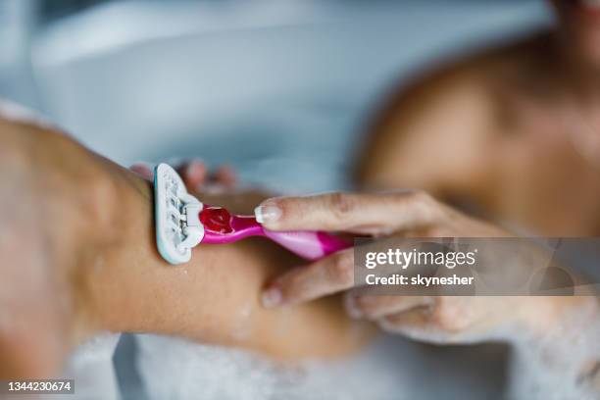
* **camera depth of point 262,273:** 51.3 cm
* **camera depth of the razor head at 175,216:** 44.7 cm
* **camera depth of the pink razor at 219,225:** 46.1 cm
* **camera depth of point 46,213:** 38.8 cm
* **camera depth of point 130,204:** 43.6 cm
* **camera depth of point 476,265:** 50.9 cm
